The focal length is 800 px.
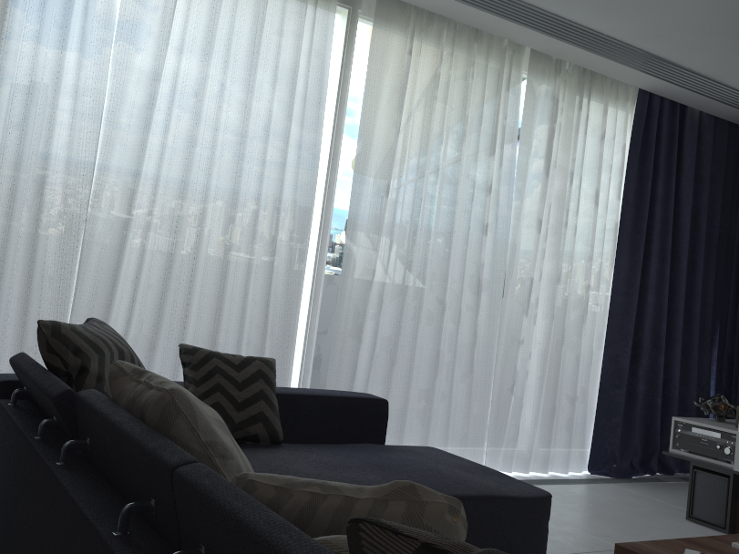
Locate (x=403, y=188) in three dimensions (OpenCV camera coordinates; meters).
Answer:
(0.19, -0.49, 4.44)

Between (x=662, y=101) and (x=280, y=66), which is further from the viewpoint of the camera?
(x=662, y=101)

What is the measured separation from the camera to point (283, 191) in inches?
162

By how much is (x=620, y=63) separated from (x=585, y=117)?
42 cm

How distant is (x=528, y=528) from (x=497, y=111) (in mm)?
2511

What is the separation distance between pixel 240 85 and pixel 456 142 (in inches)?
51.4

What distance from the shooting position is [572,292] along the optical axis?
513cm

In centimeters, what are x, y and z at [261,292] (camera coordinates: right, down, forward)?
(-53, 8, 403)

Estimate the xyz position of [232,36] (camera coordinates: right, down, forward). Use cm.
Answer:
(-67, -118, 389)

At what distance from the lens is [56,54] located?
3.45m

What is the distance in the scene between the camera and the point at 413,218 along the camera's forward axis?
4.40m

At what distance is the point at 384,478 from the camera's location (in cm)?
285

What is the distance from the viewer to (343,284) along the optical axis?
4.21 meters

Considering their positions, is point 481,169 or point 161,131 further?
point 481,169

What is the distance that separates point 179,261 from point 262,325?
519mm

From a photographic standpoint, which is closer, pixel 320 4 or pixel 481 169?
pixel 320 4

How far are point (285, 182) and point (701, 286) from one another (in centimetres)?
323

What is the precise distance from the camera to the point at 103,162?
360 cm

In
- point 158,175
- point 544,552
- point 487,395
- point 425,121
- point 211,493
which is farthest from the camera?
point 487,395

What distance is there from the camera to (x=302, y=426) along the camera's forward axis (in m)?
3.46

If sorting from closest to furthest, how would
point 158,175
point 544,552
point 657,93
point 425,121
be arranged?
point 544,552, point 158,175, point 425,121, point 657,93

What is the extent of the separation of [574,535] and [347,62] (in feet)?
8.61

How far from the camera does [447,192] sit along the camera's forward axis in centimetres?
455
